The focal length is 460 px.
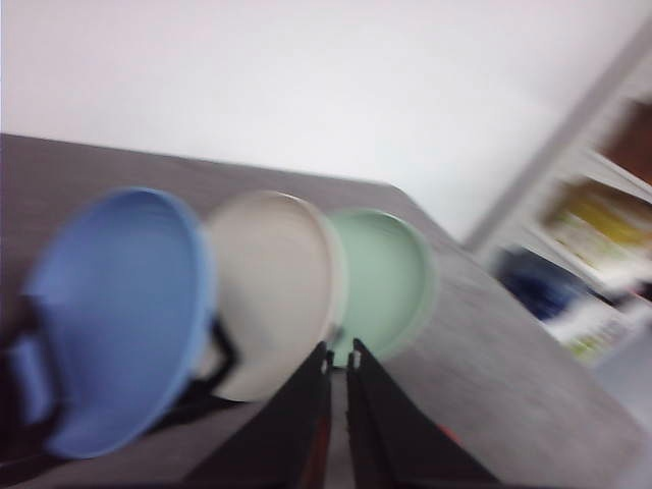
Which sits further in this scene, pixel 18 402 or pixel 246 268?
pixel 246 268

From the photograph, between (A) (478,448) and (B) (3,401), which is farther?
(A) (478,448)

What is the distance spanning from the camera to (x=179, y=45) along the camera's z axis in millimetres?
685

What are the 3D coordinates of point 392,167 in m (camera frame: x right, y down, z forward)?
(0.140, -0.198, 1.202)

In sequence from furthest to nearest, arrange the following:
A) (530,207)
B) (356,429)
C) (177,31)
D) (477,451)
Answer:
1. (530,207)
2. (177,31)
3. (477,451)
4. (356,429)

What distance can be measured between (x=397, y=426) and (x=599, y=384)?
98.1cm

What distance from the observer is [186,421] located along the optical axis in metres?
0.433

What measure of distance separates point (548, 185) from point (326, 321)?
1.436m

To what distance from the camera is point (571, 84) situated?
140.0cm

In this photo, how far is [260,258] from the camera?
1.608 feet

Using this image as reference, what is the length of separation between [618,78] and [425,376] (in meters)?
1.315

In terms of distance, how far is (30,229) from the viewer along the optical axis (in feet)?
1.715

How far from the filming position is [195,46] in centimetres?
70.0

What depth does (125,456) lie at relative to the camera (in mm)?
386

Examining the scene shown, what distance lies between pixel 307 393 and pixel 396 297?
47.7 centimetres

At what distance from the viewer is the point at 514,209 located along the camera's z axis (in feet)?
5.551

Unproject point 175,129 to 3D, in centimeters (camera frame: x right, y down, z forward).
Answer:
(-27.2, -19.0, 77.4)

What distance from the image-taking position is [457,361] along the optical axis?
727 millimetres

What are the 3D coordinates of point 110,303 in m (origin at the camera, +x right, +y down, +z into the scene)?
(-0.195, 0.051, 0.396)

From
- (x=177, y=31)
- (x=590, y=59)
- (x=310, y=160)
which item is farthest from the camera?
(x=590, y=59)

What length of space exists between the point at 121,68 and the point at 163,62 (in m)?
0.060

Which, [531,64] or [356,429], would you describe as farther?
[531,64]

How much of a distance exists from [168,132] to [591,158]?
4.423 ft
